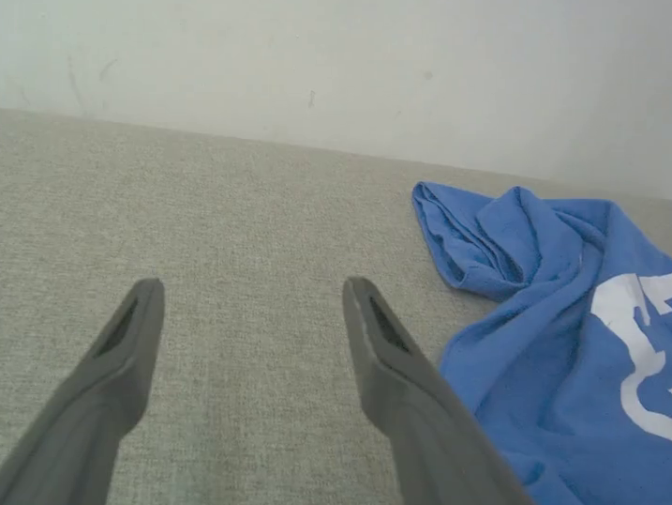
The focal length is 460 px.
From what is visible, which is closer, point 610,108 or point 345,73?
point 345,73

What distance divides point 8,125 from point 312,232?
24.4 centimetres

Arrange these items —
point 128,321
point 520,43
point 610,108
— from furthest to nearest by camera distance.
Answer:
point 610,108 → point 520,43 → point 128,321

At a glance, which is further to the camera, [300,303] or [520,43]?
[520,43]

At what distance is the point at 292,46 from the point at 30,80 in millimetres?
282

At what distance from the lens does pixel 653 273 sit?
0.262 meters

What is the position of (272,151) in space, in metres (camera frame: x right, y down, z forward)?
(-0.051, -0.080, 0.360)

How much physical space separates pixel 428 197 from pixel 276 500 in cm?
22.8

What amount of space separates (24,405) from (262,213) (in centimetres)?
16.1

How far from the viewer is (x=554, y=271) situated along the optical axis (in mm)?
256

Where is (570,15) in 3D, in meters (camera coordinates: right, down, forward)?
(0.250, -0.254, 0.510)

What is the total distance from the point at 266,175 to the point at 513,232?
0.526ft

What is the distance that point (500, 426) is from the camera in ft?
0.631

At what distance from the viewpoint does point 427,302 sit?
247 millimetres

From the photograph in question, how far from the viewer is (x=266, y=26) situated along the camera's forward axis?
0.454m

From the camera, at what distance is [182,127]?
1.658 feet

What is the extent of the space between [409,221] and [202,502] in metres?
0.212

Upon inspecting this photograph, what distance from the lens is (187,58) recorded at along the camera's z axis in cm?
45.8

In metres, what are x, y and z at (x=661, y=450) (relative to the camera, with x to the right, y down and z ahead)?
(0.130, 0.079, 0.205)

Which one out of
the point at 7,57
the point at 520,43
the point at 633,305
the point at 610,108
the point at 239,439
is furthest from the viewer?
the point at 610,108

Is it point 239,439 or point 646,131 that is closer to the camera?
point 239,439

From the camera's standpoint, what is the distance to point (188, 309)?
7.92 inches

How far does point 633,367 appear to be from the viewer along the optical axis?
0.225 meters
